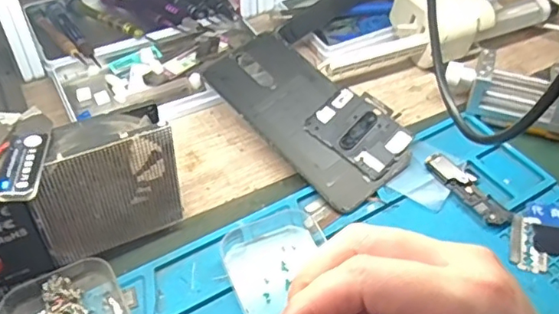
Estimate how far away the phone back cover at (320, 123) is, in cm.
41.4
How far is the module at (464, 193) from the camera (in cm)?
37.8
